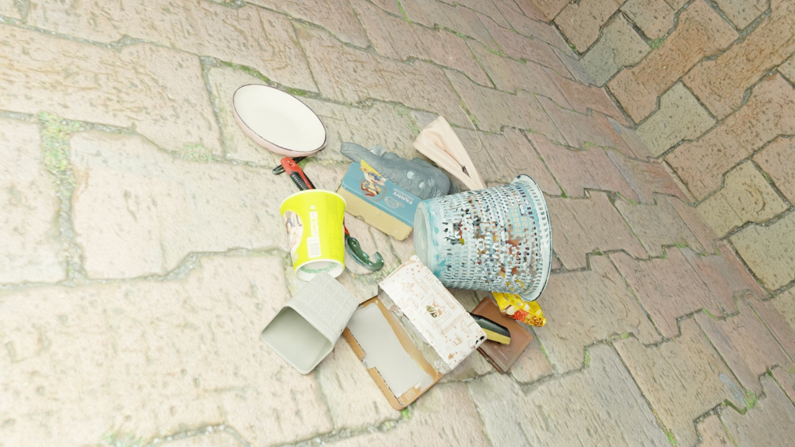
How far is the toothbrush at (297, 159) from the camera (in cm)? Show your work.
Opposite edges: (272, 173), (325, 145)
Physical size across the view ≈ 11.5 cm
Size in pixels = √((325 - 272)² + (173 - 145)²) = 60 px
Focal length ≈ 570 px
Distance = focal length · physical size / size in pixels = 570 · 11.5 / 60 = 109.2 cm
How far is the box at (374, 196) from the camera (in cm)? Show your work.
Opposite edges: (341, 181), (413, 222)
Physical size across the view ≈ 16.2 cm
Size in pixels = √((413 - 341)² + (222 - 181)²) = 83 px
Distance = focal length · physical size / size in pixels = 570 · 16.2 / 83 = 111.3 cm
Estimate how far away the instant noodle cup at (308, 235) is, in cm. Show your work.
Opposite edges: (309, 189), (309, 281)
Physical size across the view ≈ 14.9 cm
Size in pixels = 281 - 189 = 92 px
Distance = focal length · physical size / size in pixels = 570 · 14.9 / 92 = 92.3 cm
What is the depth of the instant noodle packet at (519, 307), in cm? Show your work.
Opposite edges: (492, 292), (545, 324)
Physical size across the view ≈ 12.1 cm
Size in pixels = √((545 - 492)² + (324 - 292)²) = 62 px
Distance = focal length · physical size / size in pixels = 570 · 12.1 / 62 = 111.2 cm
